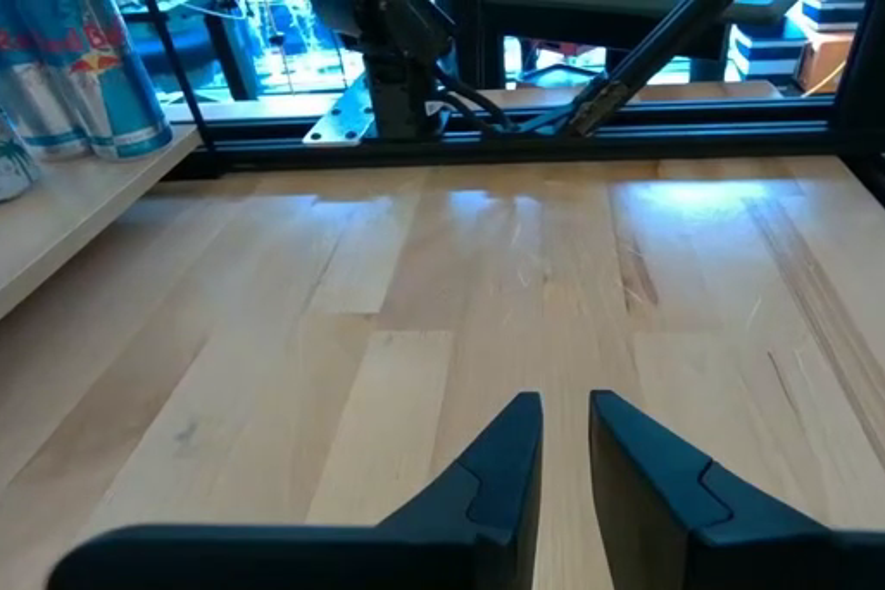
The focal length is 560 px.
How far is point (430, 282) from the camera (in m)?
0.340
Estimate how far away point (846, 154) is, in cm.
43.6
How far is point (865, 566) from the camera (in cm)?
3.5
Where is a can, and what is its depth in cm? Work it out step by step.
Location: (80, 33)
Edge pixels: (63, 87), (133, 53)
Apparent size = sqrt((133 - 63)^2 + (87 - 53)^2) = 78 px
Real size: about 5.1 cm
Depth = focal length * real size / apparent size = 560 * 5.1 / 78 = 36.6 cm
